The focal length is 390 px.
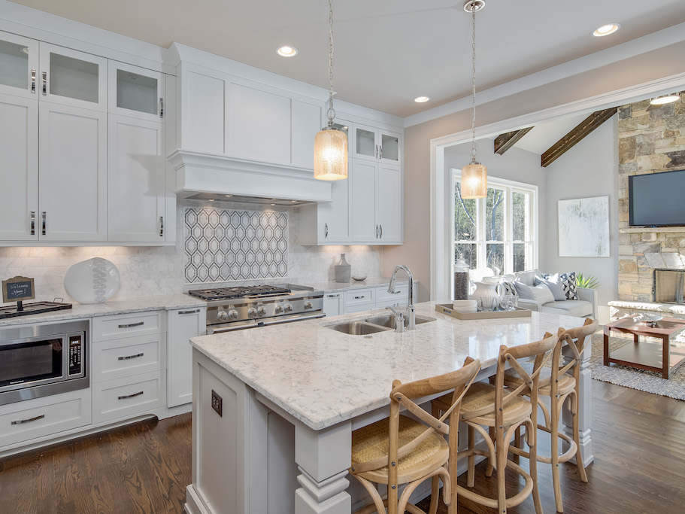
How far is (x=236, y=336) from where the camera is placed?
1.94 m

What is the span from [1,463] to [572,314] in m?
6.14

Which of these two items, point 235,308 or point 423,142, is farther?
point 423,142

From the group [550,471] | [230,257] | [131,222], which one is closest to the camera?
[550,471]

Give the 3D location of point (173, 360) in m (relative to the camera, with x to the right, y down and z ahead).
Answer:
(-1.27, 0.78, 2.88)

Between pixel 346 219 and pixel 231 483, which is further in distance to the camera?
pixel 346 219

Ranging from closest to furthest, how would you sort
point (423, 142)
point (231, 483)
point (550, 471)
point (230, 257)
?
point (231, 483) < point (550, 471) < point (230, 257) < point (423, 142)

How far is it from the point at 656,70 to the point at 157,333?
4.11 metres

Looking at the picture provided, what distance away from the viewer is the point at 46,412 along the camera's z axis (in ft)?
7.96

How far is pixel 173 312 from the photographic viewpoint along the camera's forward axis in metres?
2.86

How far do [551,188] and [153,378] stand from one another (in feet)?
24.2

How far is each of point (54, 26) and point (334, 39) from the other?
1910 millimetres

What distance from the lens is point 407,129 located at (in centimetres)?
475

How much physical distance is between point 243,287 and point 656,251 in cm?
604

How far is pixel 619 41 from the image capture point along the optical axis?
299 centimetres

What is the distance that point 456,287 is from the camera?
484 cm

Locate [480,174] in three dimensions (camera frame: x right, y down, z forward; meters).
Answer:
(0.90, -0.54, 2.58)

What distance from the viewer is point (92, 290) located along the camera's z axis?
279 centimetres

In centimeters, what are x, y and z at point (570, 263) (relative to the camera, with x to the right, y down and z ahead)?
(406, 12, 709)

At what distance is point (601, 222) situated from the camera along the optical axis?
664 cm

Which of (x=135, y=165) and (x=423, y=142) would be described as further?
(x=423, y=142)

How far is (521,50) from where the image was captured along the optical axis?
3.12 meters

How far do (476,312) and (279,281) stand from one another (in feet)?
7.28
